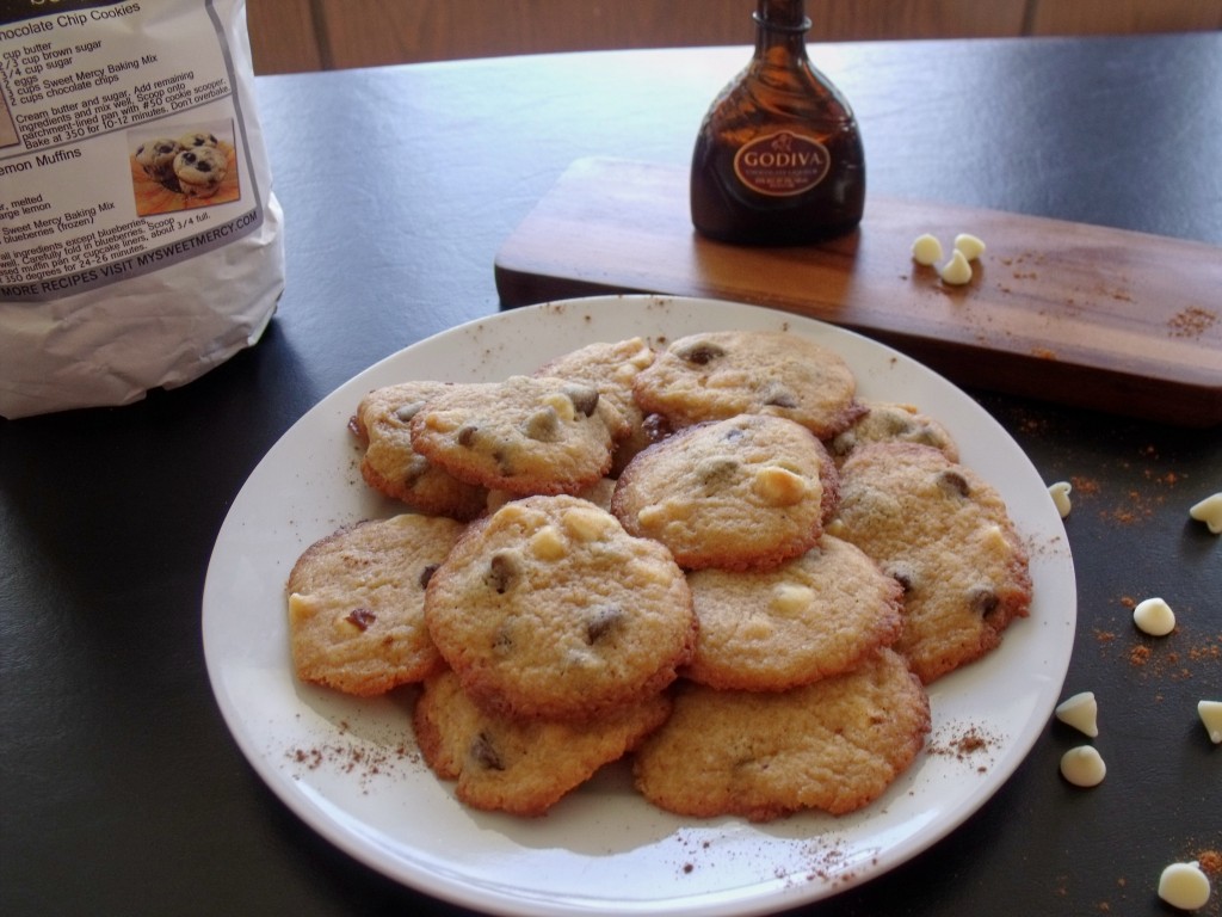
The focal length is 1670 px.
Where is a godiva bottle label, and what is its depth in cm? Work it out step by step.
Position in the image: (782, 164)
Edges: (734, 166), (831, 160)
Size in pixels = √((831 − 734)² + (166 − 160)²) = 97 px
Physical size ≈ 3.4 cm
Depth = focal length × physical size ÷ size in pixels = 1670 × 3.4 ÷ 97 = 58.5 cm
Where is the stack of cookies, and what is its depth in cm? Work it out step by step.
Position in the image: (661, 576)
Edges: (289, 582), (1028, 576)
Size in pixels = √((1028 − 289)² + (582 − 576)²) = 739 px
Physical size ≈ 19.6 cm
Depth = focal length × physical size ÷ size in pixels = 1670 × 19.6 ÷ 739 = 44.3 cm
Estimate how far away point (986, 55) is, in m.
0.771
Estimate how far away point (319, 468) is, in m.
0.491
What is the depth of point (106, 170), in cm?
50.5
